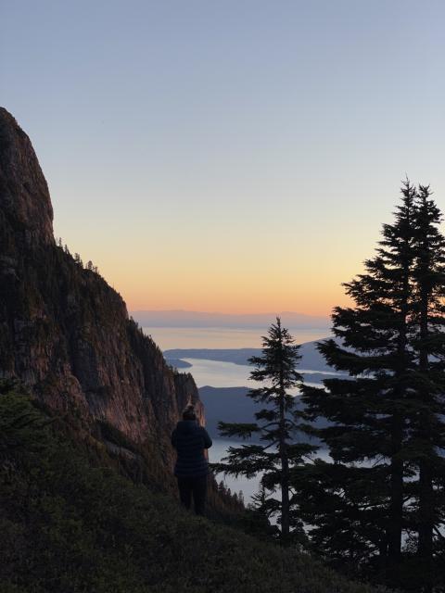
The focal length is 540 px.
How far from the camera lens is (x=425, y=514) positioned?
15.4 metres

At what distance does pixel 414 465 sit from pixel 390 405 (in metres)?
2.21

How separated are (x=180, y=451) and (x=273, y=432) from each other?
1248cm

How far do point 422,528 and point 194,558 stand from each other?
34.6ft

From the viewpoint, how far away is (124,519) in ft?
29.3

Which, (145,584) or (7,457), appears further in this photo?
(7,457)

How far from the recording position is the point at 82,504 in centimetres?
895

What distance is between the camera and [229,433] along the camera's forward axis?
23250 millimetres

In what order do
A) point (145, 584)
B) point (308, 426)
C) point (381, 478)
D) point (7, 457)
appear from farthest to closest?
point (308, 426), point (381, 478), point (7, 457), point (145, 584)

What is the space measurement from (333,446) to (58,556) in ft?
40.4

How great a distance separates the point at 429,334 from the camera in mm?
17484

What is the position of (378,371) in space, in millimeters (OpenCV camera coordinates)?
(5279, 2522, 18234)

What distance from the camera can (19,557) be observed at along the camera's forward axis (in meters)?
6.95

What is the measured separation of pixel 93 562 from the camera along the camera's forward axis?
745cm

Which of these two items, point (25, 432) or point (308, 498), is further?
point (308, 498)

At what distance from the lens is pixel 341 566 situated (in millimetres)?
15992

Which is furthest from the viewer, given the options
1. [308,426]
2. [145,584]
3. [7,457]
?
[308,426]

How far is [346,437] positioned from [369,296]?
4860 millimetres

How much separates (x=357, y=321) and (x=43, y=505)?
12956 mm

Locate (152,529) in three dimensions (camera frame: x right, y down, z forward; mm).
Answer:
(-1173, 3909, 9047)

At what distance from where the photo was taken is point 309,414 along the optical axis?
2127 cm

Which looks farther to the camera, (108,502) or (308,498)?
(308,498)

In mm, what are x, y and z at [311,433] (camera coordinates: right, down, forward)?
(3588, 5484, 21641)
